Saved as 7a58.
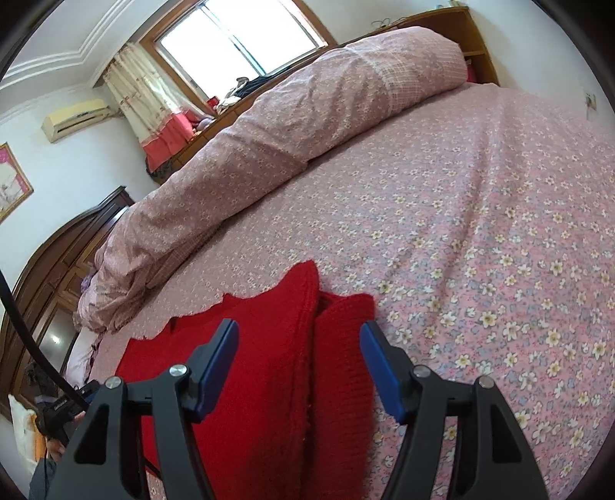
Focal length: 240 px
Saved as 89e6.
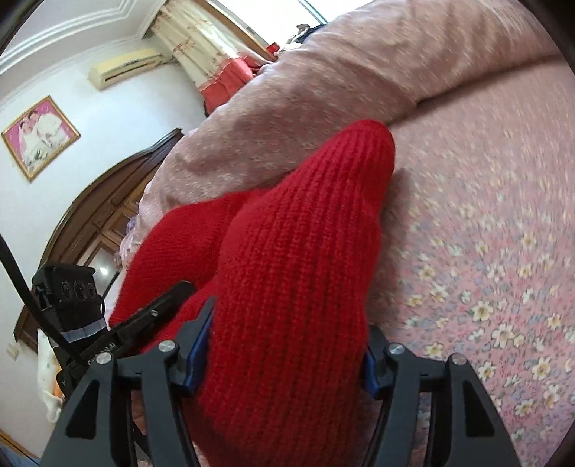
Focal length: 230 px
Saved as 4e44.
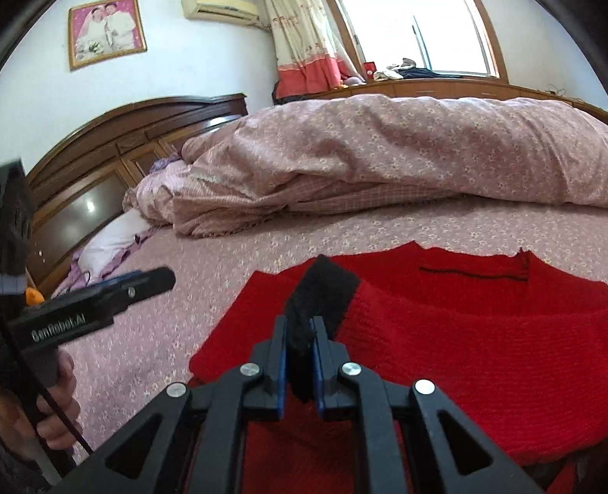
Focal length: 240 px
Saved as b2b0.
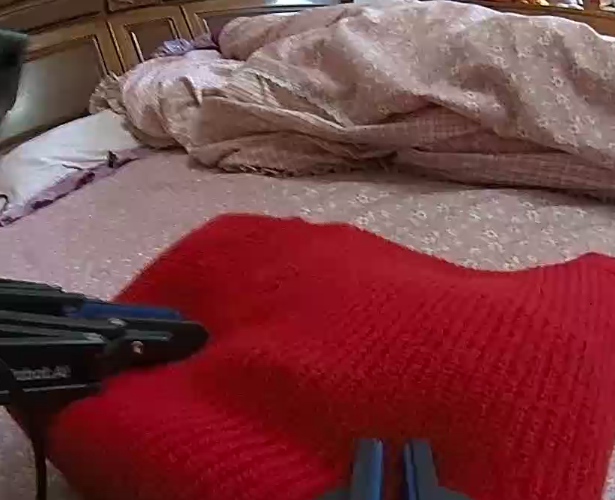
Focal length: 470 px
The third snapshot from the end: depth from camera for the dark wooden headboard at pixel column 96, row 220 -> 112.1 centimeters
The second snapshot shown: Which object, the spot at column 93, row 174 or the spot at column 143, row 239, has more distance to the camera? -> the spot at column 93, row 174
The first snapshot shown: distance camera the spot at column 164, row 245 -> 45.5 centimeters
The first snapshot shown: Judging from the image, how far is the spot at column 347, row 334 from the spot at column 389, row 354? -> 6.2 centimeters
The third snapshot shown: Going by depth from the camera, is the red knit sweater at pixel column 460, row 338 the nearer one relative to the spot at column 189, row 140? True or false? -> true
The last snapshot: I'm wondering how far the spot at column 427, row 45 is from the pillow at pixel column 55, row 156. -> 69.3 centimeters
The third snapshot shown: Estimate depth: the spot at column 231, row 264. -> 35.9 centimeters
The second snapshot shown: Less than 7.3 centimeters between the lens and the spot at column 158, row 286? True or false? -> false
